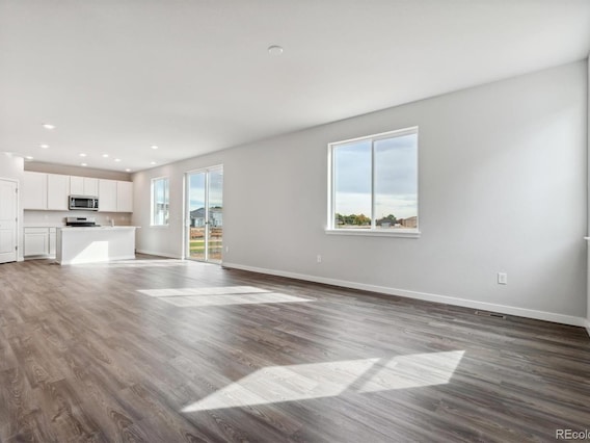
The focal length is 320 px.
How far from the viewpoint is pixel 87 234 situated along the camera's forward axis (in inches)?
304

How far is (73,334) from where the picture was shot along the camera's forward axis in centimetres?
284

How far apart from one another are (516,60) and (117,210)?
10339mm

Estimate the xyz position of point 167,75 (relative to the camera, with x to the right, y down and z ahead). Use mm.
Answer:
(-1407, -1612, 3522)

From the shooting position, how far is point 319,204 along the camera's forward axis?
541cm

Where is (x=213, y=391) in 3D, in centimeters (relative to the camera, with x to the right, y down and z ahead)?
(-49, 102, 192)

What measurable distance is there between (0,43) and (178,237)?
20.0ft

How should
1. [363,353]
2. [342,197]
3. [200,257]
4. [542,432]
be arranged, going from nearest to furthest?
1. [542,432]
2. [363,353]
3. [342,197]
4. [200,257]

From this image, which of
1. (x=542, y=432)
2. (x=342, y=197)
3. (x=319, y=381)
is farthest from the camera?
(x=342, y=197)

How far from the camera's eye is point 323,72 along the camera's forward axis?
3469 mm

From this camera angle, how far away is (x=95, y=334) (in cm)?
285

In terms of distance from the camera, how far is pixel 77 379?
2.04 m

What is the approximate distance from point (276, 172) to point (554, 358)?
4717mm

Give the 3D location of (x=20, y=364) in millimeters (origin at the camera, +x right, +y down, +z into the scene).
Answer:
(-1941, 1008, 2238)

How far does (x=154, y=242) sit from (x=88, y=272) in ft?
10.9

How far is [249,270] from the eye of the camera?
6.57 m

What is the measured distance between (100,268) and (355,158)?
5664 mm

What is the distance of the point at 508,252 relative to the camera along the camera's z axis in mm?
3581

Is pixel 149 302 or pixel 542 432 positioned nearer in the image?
pixel 542 432

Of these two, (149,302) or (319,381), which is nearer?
(319,381)

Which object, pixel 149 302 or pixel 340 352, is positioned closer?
pixel 340 352

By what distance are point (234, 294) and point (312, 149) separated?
275cm

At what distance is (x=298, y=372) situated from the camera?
2176mm
